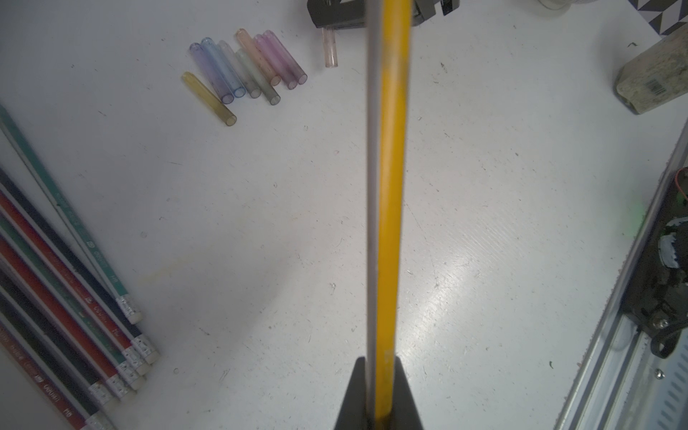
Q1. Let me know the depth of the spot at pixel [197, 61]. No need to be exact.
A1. about 20 centimetres

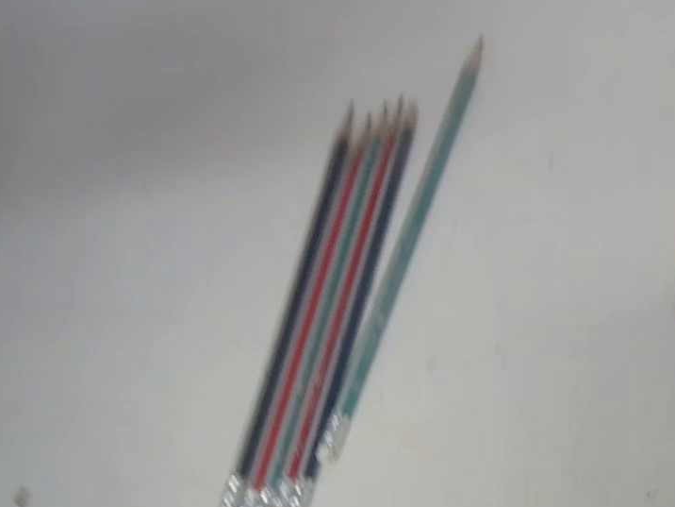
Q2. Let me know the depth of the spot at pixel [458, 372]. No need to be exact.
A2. about 24 centimetres

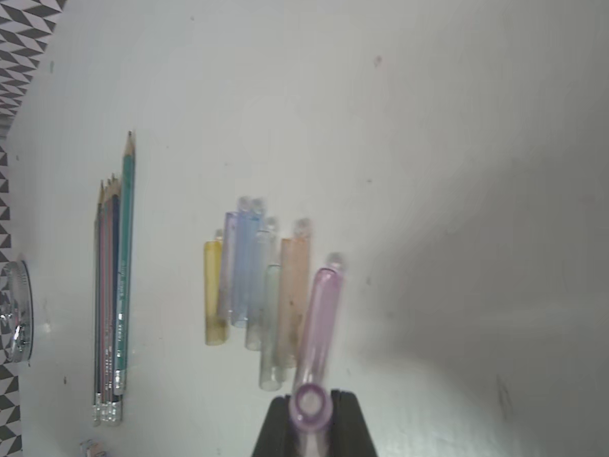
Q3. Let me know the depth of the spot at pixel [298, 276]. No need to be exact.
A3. about 14 centimetres

